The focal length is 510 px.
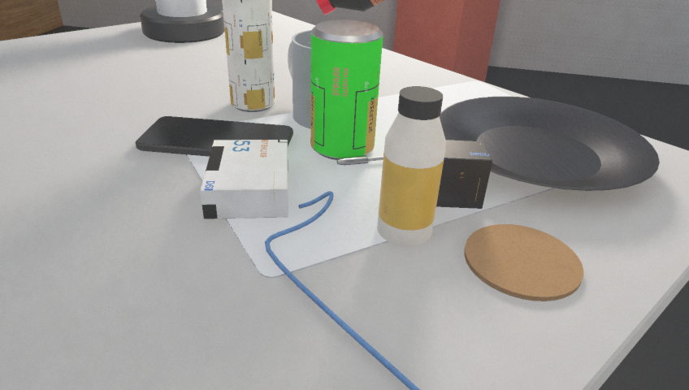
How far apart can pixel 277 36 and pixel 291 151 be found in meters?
0.43

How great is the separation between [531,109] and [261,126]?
0.32 m

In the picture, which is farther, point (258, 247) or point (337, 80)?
point (337, 80)

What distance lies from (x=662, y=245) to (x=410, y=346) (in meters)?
0.24

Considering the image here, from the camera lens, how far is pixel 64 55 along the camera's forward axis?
0.75 metres

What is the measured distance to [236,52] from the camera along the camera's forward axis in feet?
1.85

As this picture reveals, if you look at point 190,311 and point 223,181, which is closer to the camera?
point 190,311

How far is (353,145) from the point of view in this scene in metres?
0.50

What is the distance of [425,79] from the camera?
0.73 m

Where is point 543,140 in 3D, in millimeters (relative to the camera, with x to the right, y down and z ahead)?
(217, -60, 558)

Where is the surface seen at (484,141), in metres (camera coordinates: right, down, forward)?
(0.150, -0.057, 0.548)

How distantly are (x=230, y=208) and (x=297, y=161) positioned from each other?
4.43 inches

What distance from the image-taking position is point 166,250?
38.0cm

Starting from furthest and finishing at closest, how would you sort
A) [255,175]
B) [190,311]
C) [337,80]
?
[337,80]
[255,175]
[190,311]

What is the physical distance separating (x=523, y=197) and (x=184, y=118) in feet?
1.18

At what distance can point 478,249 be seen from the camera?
0.39m

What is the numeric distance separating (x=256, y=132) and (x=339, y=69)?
128mm

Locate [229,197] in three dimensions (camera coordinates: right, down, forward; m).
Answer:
(-0.091, 0.002, 0.405)

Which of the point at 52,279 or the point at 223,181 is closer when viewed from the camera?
the point at 52,279

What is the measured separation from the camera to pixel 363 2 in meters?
0.59

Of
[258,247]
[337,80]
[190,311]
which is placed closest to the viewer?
[190,311]

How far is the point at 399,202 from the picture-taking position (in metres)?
0.38

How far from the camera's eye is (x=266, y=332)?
1.038ft
